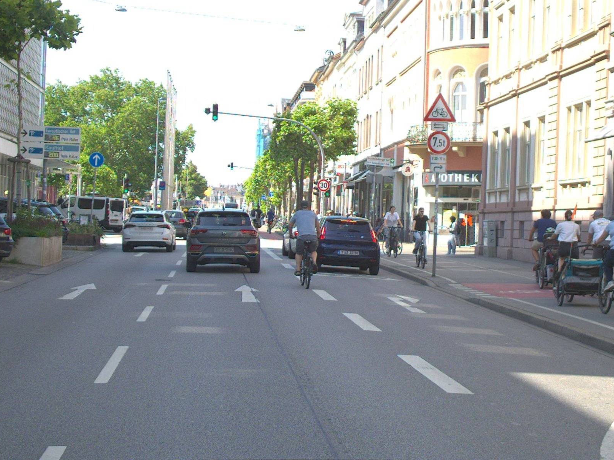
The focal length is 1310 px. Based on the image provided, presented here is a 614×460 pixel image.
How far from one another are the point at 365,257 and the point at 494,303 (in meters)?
9.75

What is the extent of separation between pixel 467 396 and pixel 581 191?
28282 millimetres

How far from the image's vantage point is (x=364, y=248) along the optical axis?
3408cm

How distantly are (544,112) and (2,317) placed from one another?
2898cm

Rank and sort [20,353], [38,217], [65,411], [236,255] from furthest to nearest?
[38,217] → [236,255] → [20,353] → [65,411]

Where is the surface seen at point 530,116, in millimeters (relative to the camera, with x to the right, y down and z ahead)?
(7734, -3892, 45549)

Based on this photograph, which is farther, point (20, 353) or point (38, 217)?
point (38, 217)

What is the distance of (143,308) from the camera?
65.1 ft

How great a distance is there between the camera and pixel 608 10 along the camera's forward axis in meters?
36.7

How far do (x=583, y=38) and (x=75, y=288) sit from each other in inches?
804

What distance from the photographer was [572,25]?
4048 centimetres

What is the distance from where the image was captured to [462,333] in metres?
18.1

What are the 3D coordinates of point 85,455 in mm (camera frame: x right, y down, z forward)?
(-1377, 1392, 8159)

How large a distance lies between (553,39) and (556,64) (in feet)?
3.26

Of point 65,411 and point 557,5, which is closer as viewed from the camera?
point 65,411

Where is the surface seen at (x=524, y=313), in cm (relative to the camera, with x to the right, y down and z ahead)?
(367, 140, 2228)

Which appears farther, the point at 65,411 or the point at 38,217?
the point at 38,217

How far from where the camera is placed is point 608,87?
3609cm

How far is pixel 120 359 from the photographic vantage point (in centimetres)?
1317

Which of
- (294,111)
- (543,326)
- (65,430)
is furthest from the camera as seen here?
(294,111)

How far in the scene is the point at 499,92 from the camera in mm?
50873

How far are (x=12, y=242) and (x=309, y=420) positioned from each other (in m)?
22.2

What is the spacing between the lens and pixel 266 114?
65859 millimetres
